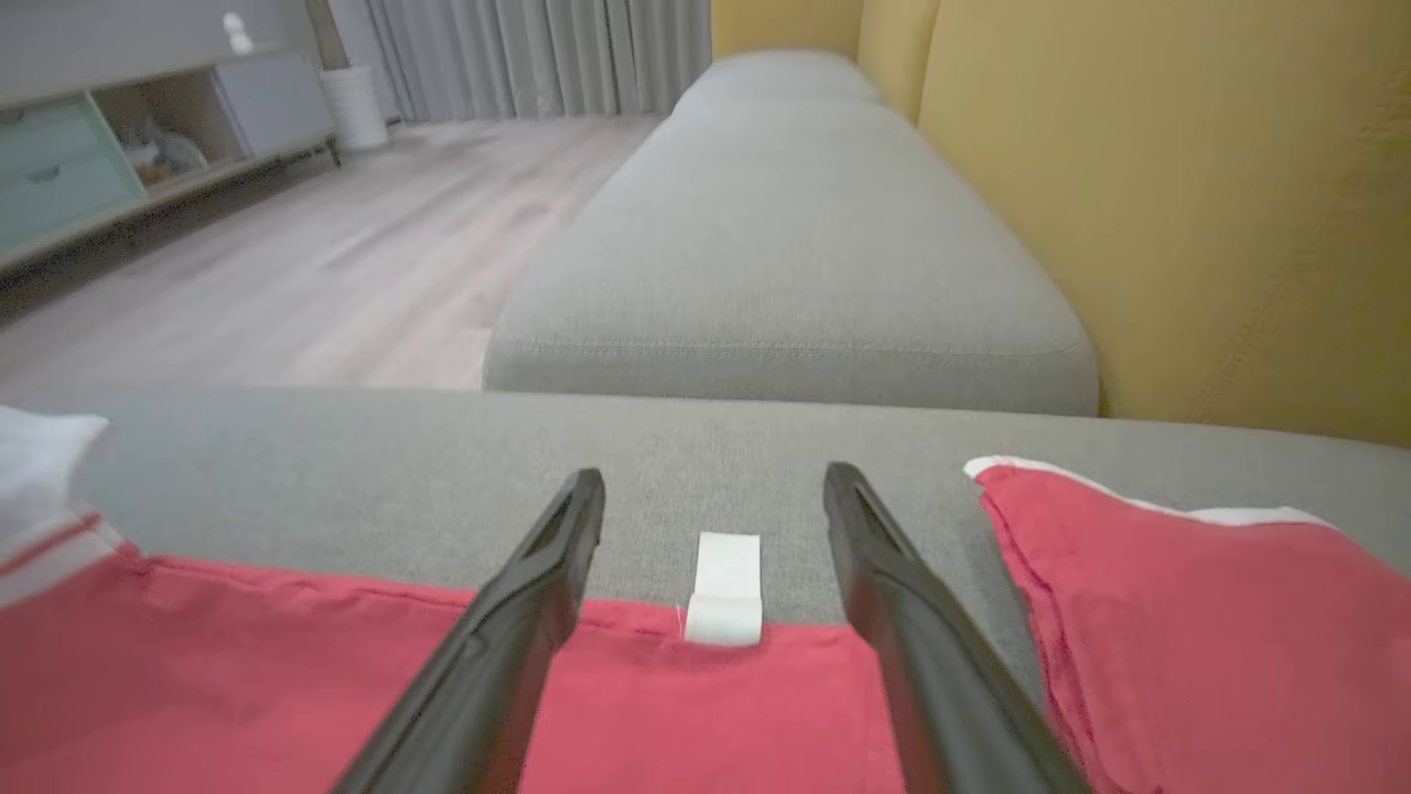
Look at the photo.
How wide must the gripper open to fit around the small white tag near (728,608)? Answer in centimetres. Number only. 2.4
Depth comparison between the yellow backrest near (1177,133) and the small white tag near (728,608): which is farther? yellow backrest
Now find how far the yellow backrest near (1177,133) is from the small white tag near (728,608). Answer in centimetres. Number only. 50.9
